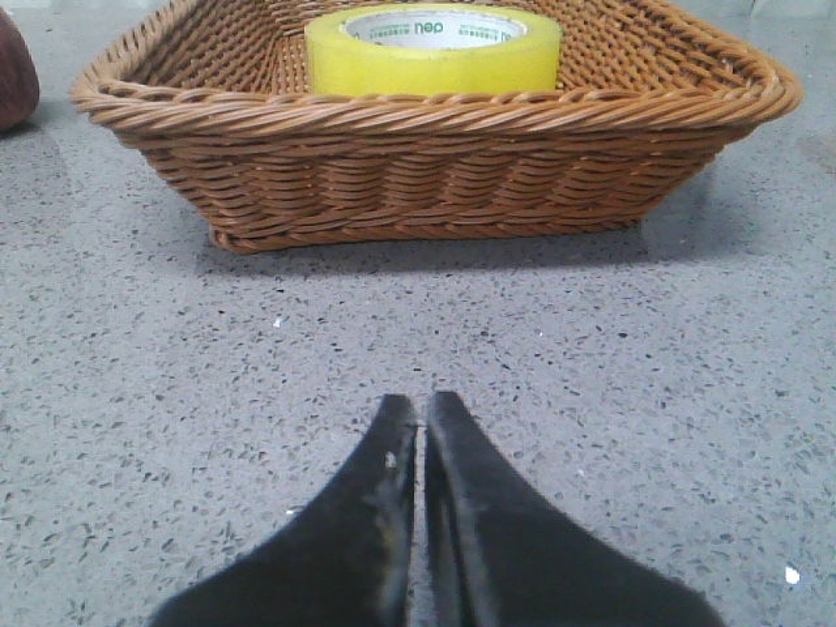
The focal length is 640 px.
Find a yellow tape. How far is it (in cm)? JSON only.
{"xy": [431, 54], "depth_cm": 23.9}
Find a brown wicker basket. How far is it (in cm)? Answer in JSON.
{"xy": [431, 145], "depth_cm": 20.4}
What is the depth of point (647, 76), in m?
0.297
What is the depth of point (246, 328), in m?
0.213
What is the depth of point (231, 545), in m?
0.148
